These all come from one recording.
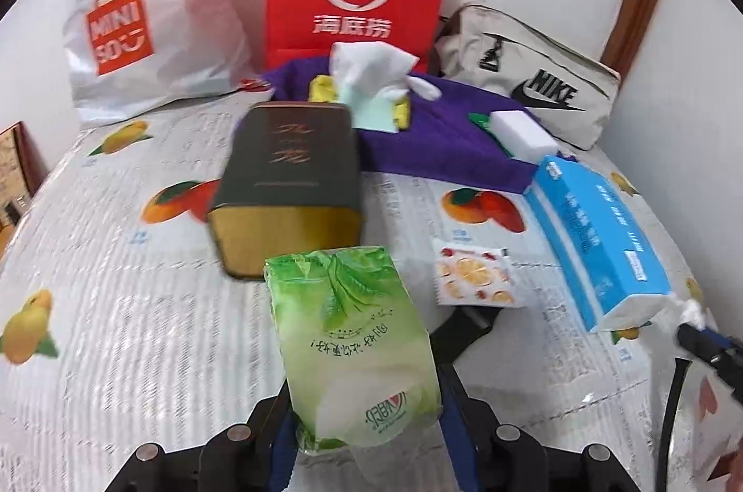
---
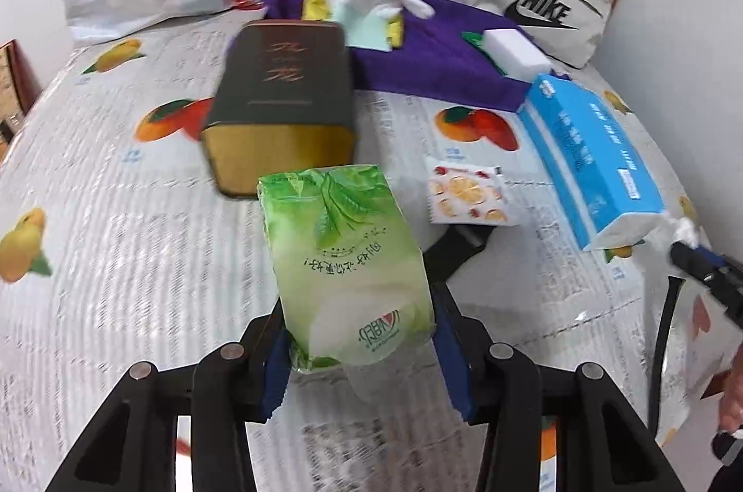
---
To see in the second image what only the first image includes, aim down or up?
Up.
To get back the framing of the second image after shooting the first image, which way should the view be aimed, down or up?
Down.
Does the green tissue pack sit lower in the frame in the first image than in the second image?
Yes.
